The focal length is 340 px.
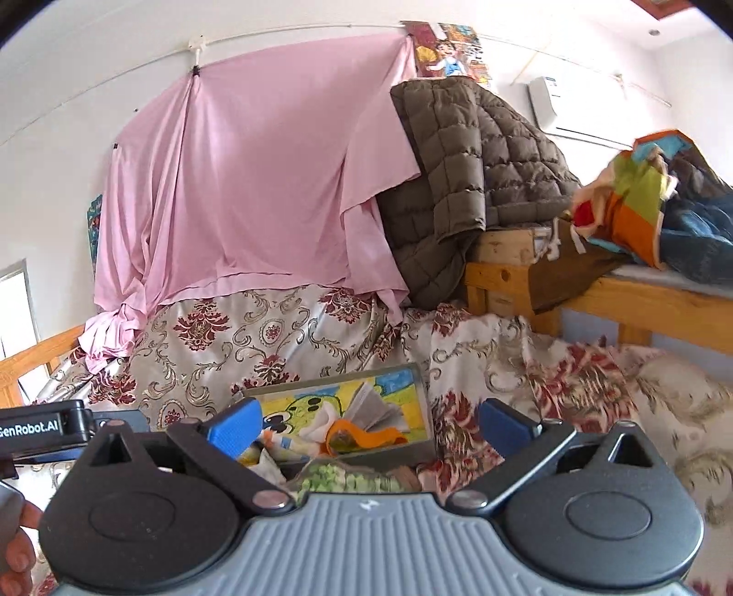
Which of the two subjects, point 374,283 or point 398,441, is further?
point 374,283

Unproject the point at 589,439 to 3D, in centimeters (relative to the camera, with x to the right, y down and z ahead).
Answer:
(5.9, 3.3, 7.4)

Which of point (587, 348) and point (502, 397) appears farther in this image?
point (502, 397)

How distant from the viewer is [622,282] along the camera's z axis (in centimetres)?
35.4

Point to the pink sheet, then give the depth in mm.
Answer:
[275, 184], 1103 mm

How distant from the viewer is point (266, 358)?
688mm

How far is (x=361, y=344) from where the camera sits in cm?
73.0

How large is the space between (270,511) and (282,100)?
1.388m

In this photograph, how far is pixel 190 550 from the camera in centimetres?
3.8

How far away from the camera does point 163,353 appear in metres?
0.685

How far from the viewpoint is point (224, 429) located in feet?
0.319

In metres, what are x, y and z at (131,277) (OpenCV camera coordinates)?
(-0.895, -0.151, 1.035)

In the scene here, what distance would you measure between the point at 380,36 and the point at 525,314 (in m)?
1.342

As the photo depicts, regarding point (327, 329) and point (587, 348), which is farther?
point (327, 329)

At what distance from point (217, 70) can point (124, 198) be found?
642mm

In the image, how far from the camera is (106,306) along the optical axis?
3.268ft

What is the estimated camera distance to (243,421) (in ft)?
0.356

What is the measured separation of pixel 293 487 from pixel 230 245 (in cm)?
94.3
